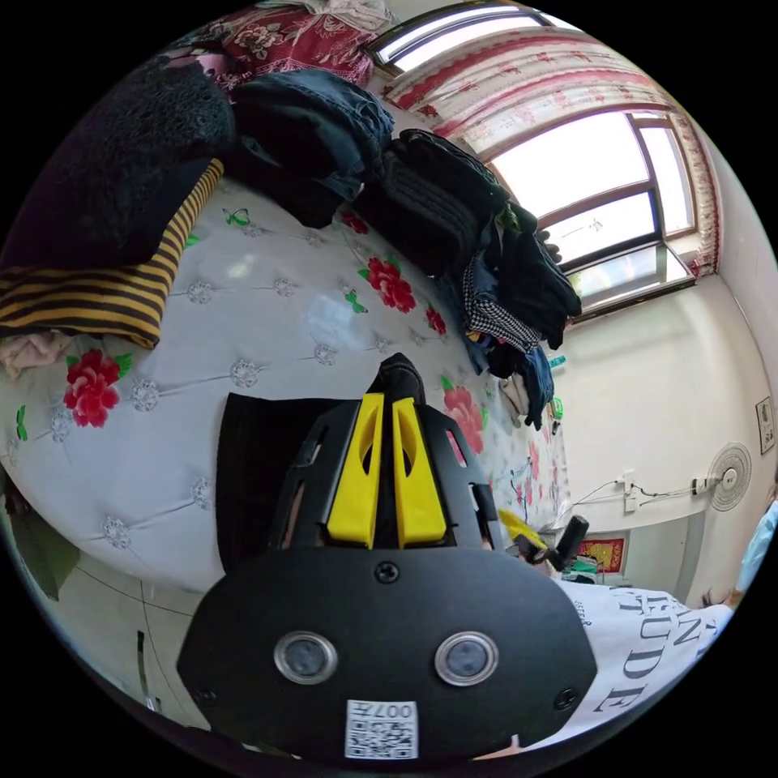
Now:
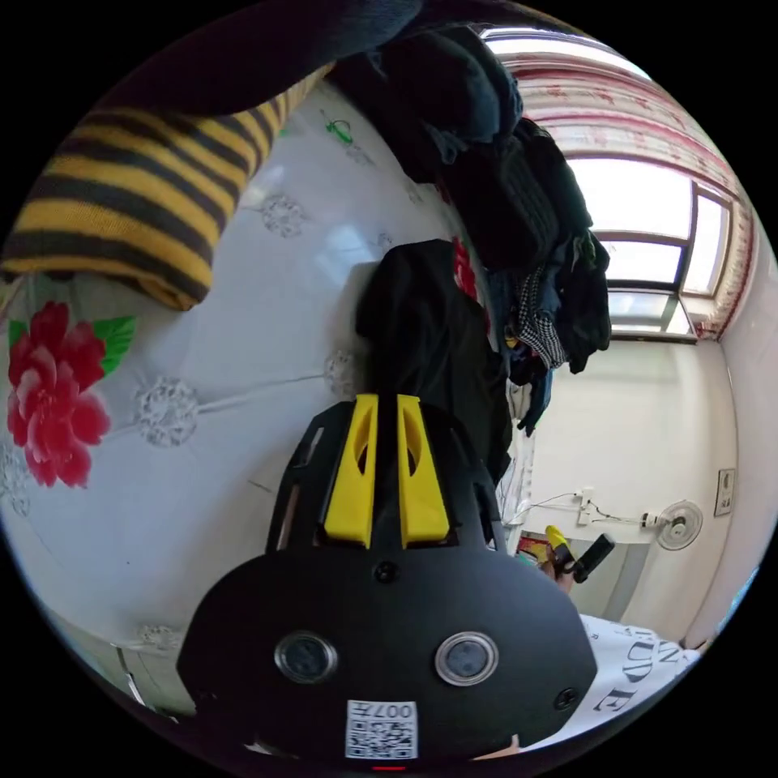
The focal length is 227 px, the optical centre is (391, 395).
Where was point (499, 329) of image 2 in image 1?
[460, 328]
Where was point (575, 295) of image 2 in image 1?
[508, 267]
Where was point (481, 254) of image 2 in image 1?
[418, 265]
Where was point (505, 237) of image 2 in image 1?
[426, 241]
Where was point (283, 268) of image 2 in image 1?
[203, 321]
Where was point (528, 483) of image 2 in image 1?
[565, 482]
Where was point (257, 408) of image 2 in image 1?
[189, 395]
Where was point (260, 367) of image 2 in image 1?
[191, 374]
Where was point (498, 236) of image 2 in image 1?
[420, 243]
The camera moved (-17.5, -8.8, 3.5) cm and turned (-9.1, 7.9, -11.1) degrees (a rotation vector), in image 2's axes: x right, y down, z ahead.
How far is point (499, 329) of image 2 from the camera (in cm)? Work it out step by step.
Same point in image 1: (460, 328)
Lens distortion: too large to triangulate
Depth ≈ 70.0 cm
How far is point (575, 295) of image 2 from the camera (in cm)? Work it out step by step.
Same point in image 1: (508, 267)
Lens distortion: too large to triangulate
Depth ≈ 44.3 cm
